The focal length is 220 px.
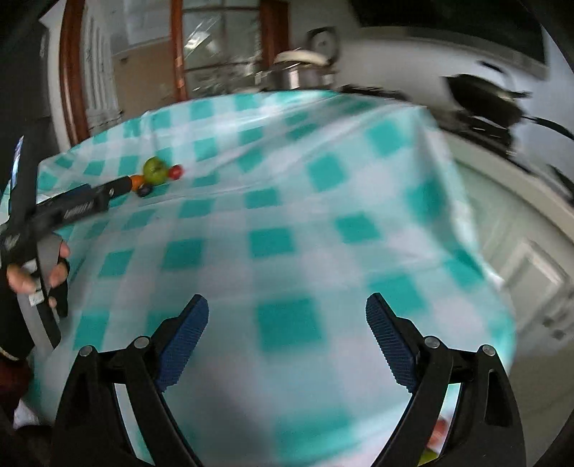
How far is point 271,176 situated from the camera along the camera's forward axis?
39.3cm

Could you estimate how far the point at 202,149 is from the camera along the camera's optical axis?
1.560ft

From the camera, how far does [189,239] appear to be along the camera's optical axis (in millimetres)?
300

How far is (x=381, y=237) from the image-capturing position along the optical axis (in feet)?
0.926

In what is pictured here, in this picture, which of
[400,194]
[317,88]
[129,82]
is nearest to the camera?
[400,194]

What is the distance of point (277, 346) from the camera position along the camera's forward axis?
7.07 inches

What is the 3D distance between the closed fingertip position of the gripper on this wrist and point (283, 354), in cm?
7.7

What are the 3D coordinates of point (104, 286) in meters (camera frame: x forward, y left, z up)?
(0.226, 0.259, -0.067)

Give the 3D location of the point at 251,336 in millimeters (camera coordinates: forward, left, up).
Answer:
(187, 34, -89)

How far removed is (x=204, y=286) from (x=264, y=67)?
1.713 m

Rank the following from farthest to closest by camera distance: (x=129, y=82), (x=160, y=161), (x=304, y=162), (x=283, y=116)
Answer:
(x=129, y=82), (x=283, y=116), (x=160, y=161), (x=304, y=162)

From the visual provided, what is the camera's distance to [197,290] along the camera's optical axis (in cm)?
22.9

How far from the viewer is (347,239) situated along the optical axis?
0.286 metres

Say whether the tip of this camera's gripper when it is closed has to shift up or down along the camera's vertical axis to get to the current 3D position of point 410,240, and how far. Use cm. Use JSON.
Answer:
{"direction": "up", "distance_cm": 3.4}

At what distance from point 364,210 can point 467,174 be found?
26.6 centimetres

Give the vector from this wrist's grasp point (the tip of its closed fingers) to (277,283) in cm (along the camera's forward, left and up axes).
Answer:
(10.7, 1.3, -1.2)

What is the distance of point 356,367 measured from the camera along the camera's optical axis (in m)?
0.159

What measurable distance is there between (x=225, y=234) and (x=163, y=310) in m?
0.138

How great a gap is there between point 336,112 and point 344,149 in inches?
6.15

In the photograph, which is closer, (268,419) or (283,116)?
(268,419)

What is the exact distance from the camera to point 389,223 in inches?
11.47

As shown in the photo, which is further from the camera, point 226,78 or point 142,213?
point 226,78

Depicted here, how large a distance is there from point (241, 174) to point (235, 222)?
143 mm

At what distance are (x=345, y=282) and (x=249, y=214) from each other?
0.186 m

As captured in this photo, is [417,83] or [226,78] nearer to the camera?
[417,83]

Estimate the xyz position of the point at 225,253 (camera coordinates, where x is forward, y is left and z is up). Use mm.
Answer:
(276, 81, -18)

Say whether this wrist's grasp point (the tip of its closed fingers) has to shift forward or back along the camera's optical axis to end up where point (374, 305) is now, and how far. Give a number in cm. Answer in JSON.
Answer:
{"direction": "back", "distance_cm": 2.9}
